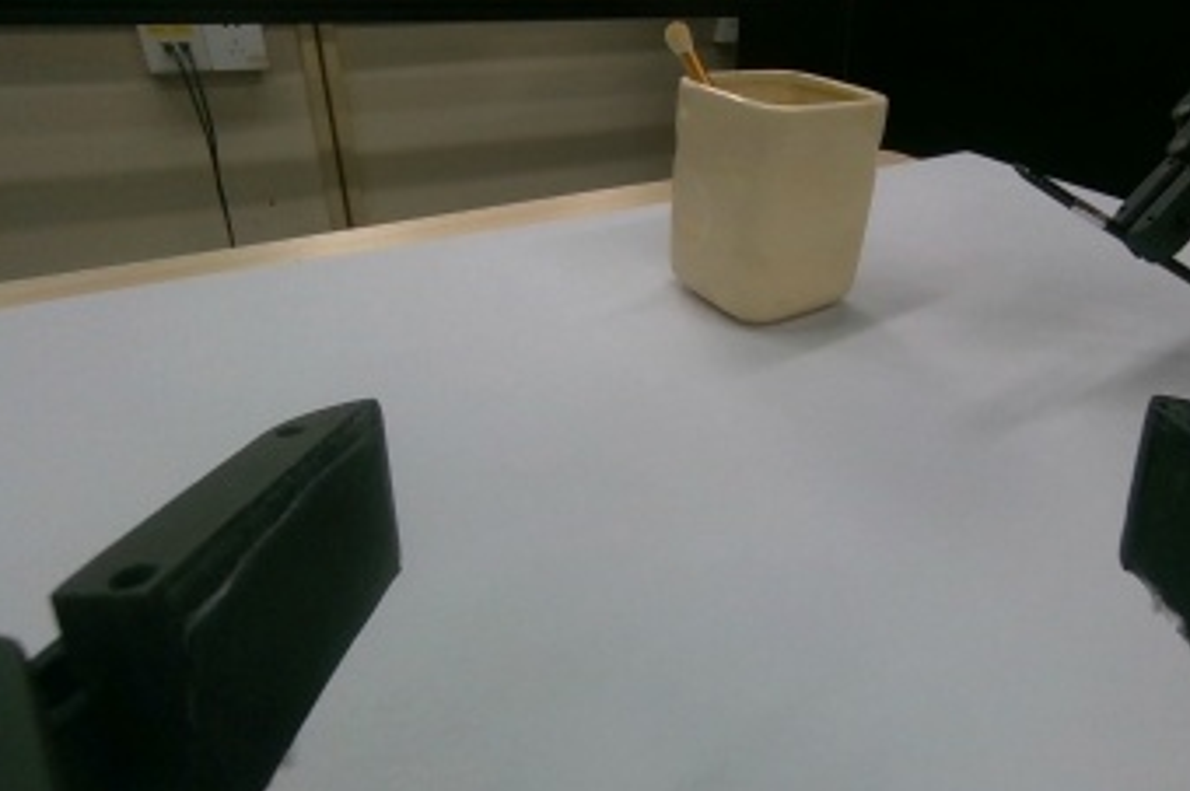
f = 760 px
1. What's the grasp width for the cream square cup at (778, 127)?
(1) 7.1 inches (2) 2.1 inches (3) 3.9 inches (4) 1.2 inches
3
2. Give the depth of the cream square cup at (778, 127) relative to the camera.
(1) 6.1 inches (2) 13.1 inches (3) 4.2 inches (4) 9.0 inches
2
